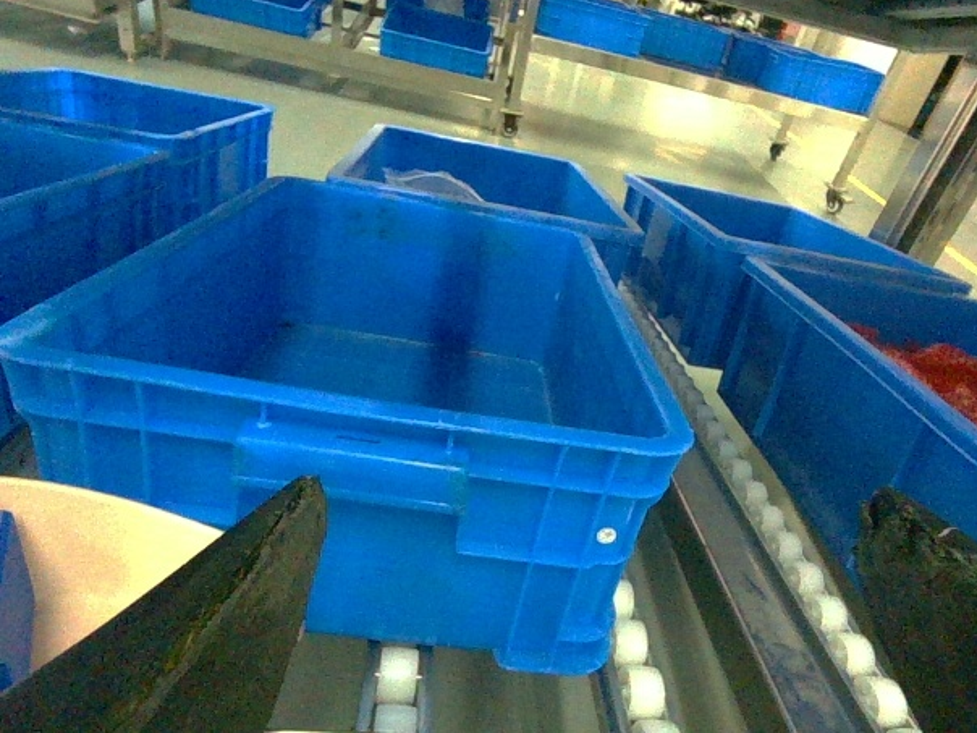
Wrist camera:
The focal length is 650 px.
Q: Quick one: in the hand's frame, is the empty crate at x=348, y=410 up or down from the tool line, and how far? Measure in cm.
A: 9.2 cm down
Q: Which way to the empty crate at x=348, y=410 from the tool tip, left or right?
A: Left
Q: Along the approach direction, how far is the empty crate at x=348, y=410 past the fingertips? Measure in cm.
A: Approx. 15.7 cm
